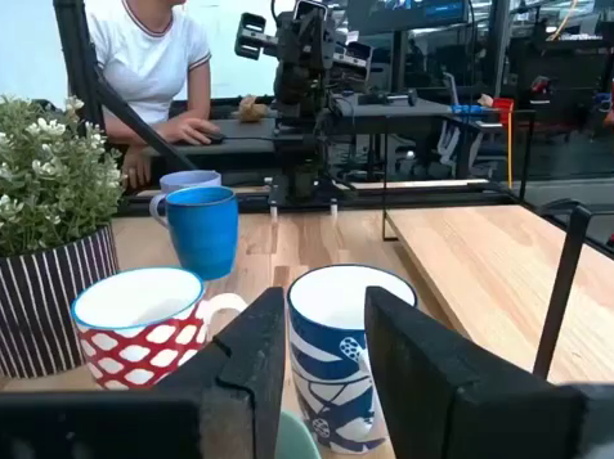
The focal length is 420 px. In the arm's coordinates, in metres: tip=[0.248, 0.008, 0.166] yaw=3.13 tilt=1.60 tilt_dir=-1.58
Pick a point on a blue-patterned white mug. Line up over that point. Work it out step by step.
Blue-patterned white mug: pixel (340, 346)
Spot straight below the gripper: below the picture
Offset right in the picture ≈ 0.016 m
Offset up in the picture ≈ 0.102 m
Picture right, in the arm's axes = (cos(yaw), sin(yaw)) = (cos(3.13), sin(3.13)) = (-1.000, 0.012)
Picture up, in the arm's axes = (-sin(yaw), cos(yaw)) = (-0.012, -1.000)
Move = offset right · picture right + offset up · picture up = 0.016 · (-1.000, 0.012) + 0.102 · (-0.012, -1.000) = (-0.017, -0.102) m
Target = tip + move = (0.248, 0.008) + (-0.017, -0.102) = (0.231, -0.094) m
Distance to move = √((-0.017)² + (-0.102)²) = 0.103 m
Already lined up (within 0.02 m)? 0.103 ≥ 0.02, so no
